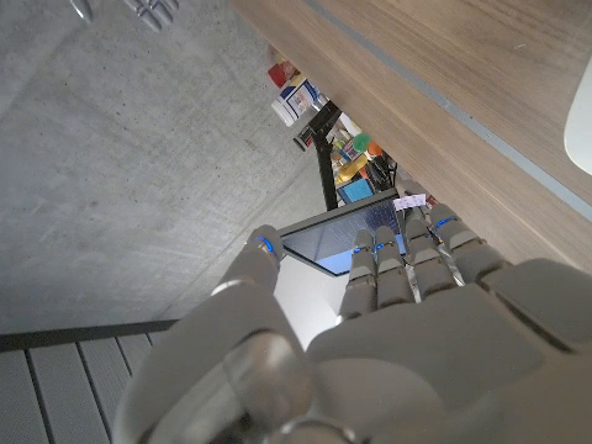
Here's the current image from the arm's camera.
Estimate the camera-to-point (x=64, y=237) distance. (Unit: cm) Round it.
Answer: Its depth is about 120 centimeters.
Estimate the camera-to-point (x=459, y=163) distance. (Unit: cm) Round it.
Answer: 35 centimeters.
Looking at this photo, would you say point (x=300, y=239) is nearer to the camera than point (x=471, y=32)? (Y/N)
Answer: N
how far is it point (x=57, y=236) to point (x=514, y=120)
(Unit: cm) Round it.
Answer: My estimate is 147 centimeters.
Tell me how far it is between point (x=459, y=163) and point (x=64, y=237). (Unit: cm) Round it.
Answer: About 142 centimeters.
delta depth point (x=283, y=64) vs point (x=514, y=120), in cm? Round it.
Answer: Roughly 91 centimeters.
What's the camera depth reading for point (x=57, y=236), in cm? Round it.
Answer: Looks like 118 centimeters.
